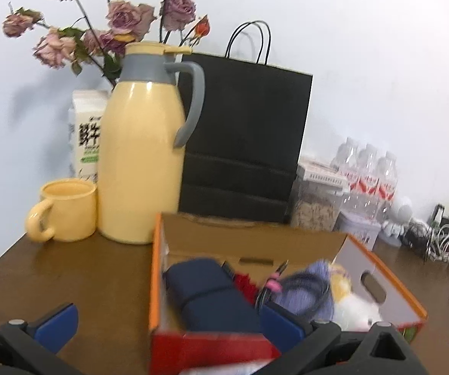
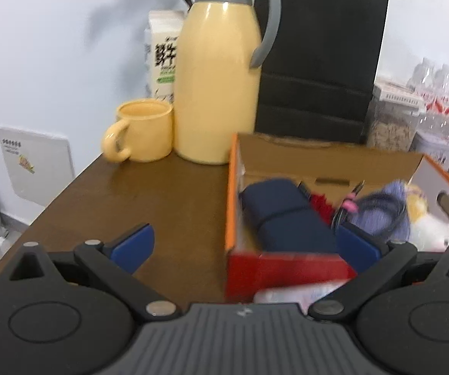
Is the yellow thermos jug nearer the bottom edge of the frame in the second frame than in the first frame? No
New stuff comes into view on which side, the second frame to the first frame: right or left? Right
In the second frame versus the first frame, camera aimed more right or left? Left
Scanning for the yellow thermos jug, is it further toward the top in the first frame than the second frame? No
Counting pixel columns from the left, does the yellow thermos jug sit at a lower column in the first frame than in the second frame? Yes
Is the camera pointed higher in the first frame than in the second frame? Yes
